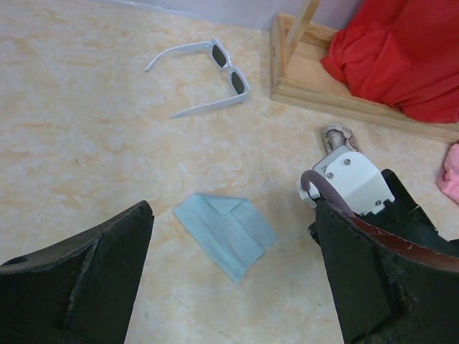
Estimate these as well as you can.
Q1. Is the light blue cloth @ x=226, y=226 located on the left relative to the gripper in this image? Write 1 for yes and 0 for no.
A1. 1

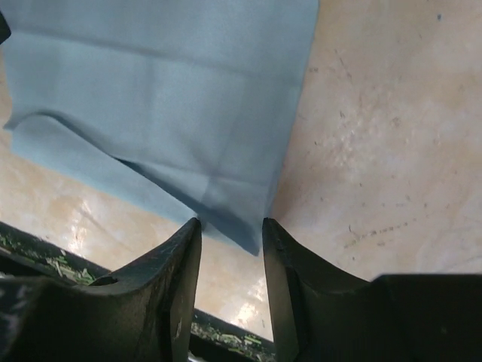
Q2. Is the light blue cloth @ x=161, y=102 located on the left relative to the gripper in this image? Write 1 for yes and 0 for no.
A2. 1

